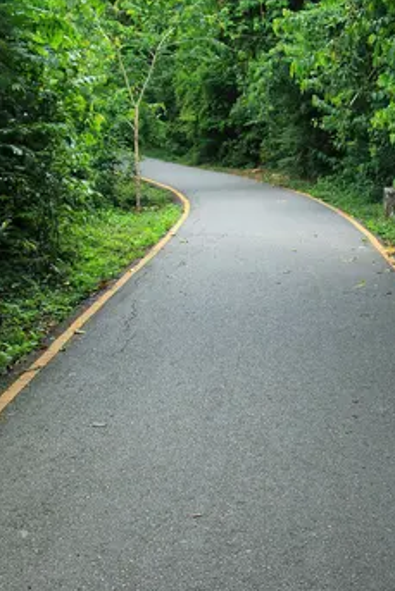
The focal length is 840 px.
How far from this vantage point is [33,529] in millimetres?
4563

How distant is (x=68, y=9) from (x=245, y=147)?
30.3 meters

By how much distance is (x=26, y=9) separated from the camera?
33.4ft

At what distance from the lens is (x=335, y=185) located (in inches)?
1067

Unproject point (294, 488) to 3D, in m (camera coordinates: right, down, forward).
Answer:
(0.57, 1.15, 4.93)

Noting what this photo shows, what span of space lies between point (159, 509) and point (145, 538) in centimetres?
35

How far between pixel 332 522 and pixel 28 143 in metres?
7.97

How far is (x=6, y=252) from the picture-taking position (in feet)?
34.7

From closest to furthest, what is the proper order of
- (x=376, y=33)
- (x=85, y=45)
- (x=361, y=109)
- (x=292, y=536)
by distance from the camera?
(x=292, y=536) → (x=376, y=33) → (x=85, y=45) → (x=361, y=109)

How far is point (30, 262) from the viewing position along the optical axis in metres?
10.7

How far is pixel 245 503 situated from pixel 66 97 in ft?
27.4

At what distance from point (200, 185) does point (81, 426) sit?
84.0 ft

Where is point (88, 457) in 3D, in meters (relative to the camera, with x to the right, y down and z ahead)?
(-0.71, 1.07, 5.53)

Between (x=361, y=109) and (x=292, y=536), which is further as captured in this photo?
(x=361, y=109)

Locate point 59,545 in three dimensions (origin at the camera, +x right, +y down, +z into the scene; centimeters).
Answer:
(-72, 130, 437)

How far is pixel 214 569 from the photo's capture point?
13.3 feet

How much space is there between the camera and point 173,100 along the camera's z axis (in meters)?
51.7

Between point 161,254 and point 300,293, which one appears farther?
point 161,254

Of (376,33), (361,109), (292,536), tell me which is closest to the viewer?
(292,536)

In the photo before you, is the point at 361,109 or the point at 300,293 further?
the point at 361,109

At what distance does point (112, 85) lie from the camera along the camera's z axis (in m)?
24.1

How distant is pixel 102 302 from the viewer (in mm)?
10353

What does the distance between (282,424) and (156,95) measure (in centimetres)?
3843
